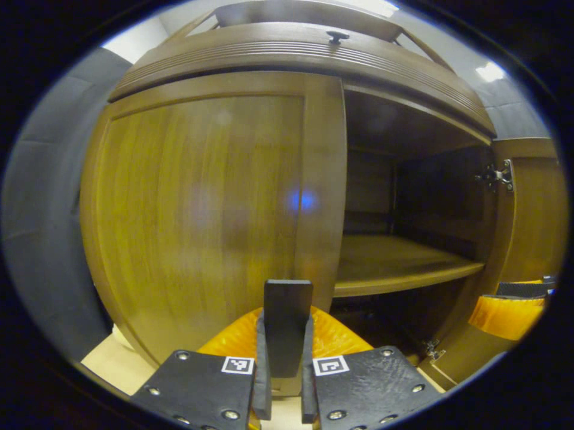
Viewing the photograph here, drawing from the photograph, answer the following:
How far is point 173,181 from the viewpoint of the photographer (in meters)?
0.121

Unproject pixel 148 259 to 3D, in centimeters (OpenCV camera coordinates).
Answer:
(-11.8, 4.3, 12.8)

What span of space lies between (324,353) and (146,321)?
192 millimetres

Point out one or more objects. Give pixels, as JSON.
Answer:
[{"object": "cabinet", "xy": [307, 54]}]

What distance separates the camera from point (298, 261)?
128mm

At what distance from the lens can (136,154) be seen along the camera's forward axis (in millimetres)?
119

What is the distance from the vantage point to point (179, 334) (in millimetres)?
132

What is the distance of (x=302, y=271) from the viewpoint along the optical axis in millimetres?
128

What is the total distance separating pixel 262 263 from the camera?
0.129 m

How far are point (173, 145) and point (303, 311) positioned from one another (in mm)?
162

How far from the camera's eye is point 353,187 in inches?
15.26

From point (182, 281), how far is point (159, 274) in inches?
0.92

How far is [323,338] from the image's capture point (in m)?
0.084

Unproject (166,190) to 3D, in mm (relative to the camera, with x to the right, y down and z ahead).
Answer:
(-89, -21, 120)
